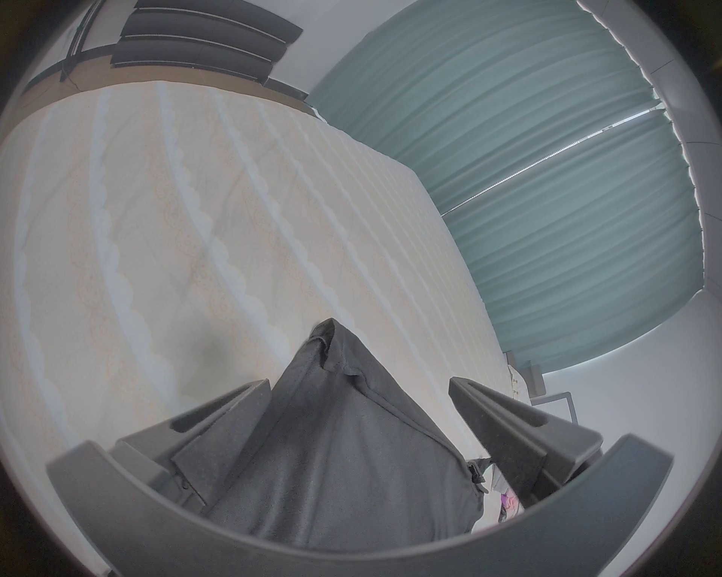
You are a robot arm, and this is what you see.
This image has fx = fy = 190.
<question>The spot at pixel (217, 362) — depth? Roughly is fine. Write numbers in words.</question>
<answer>ten centimetres</answer>
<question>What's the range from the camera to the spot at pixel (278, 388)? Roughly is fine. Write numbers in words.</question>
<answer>twelve centimetres</answer>
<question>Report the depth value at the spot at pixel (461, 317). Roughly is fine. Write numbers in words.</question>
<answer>fifty-five centimetres</answer>
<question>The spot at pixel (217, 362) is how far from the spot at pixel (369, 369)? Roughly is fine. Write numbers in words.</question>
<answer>thirteen centimetres</answer>
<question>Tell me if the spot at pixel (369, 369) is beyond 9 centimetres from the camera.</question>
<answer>yes</answer>
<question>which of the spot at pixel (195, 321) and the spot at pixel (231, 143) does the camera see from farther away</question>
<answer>the spot at pixel (231, 143)</answer>
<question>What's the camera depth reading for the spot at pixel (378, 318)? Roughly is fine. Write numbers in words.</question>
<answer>twenty-four centimetres</answer>
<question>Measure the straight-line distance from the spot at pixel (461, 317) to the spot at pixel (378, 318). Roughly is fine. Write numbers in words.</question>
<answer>forty-one centimetres</answer>
